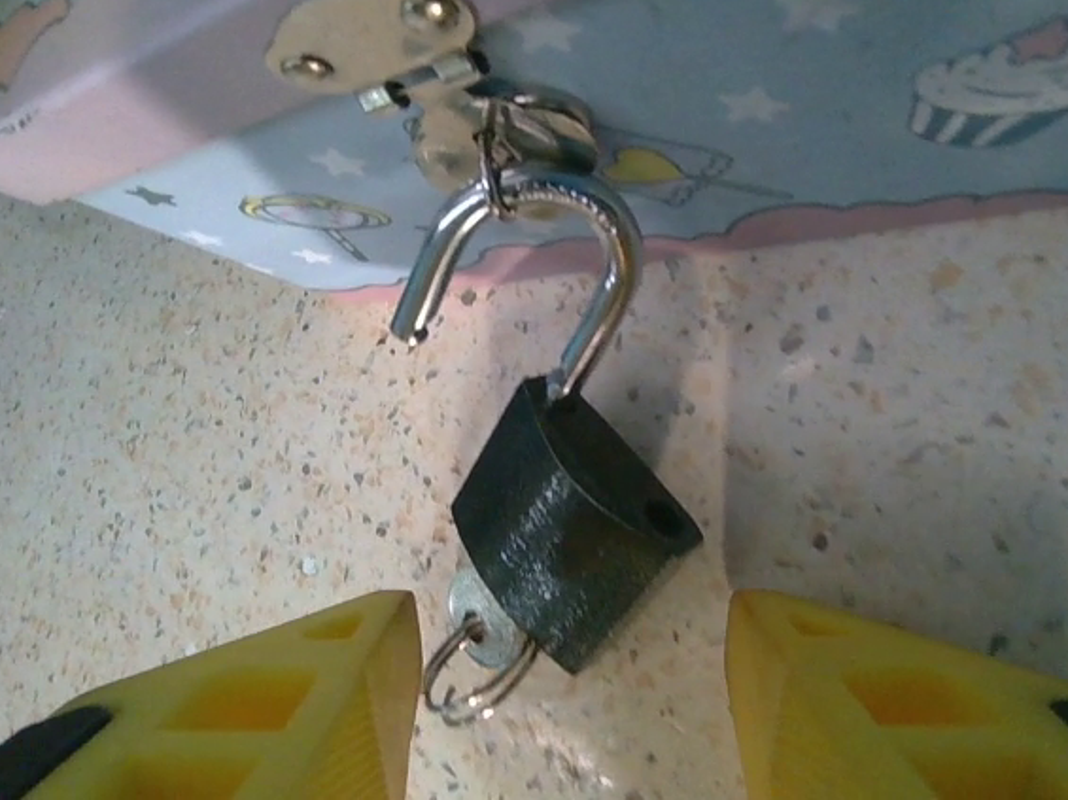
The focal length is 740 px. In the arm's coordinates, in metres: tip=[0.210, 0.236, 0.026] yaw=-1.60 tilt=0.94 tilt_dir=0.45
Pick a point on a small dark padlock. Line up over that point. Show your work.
Small dark padlock: pixel (569, 526)
Spot straight below the gripper: (593, 628)
Error right in the image ≈ 0.001 m
Error up in the image ≈ 0.012 m
Image right, in the arm's axes = (cos(yaw), sin(yaw)) = (cos(-1.60), sin(-1.60)) = (-0.029, -1.000)
Image up, in the arm's axes = (-sin(yaw), cos(yaw)) = (1.000, -0.029)
Move = error right × image right + error up × image up = 0.001 × (-0.029, -1.000) + 0.012 × (1.000, -0.029) = (0.012, -0.001) m
Goal = tip + move = (0.210, 0.236) + (0.012, -0.001) = (0.222, 0.235) m
Length of the move = √(0.012² + (-0.001)²) = 0.012 m
Already lined up (within 0.02 m)? 0.012 < 0.02, so yes
